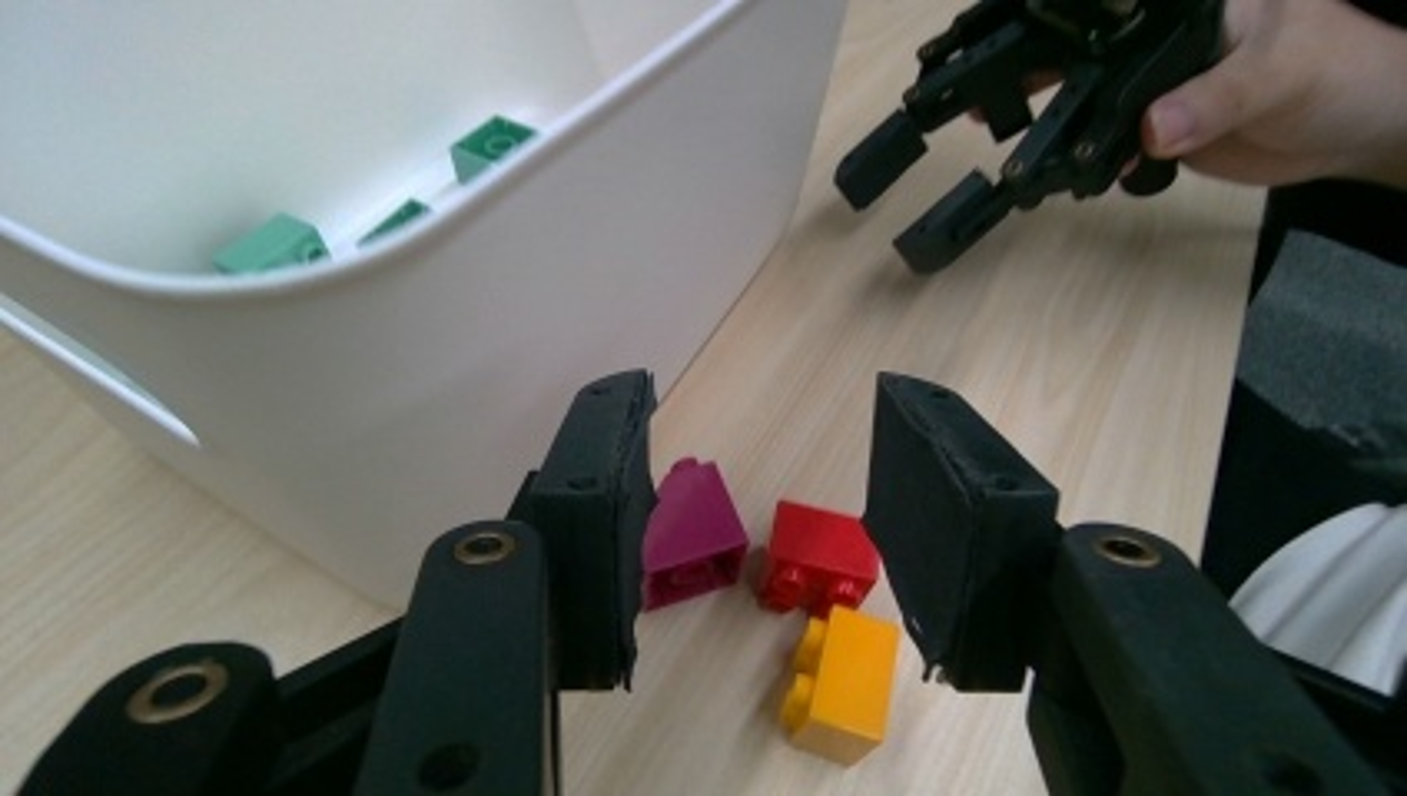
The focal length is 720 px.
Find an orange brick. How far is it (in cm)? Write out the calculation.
Pixel: (847, 688)
Endpoints: (824, 757), (856, 611)
Apparent size = sqrt((856 - 824)^2 + (757 - 611)^2) = 149 px
Physical size: about 4.0 cm
Distance from the camera = focal length * physical size / apparent size = 720 * 4.0 / 149 = 19.3 cm
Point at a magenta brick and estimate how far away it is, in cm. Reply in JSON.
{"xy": [695, 535], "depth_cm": 20.6}
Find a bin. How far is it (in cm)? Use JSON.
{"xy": [449, 333], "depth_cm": 12.3}
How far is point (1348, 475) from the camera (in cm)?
35.0
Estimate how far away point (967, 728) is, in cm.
21.0
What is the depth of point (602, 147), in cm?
13.4
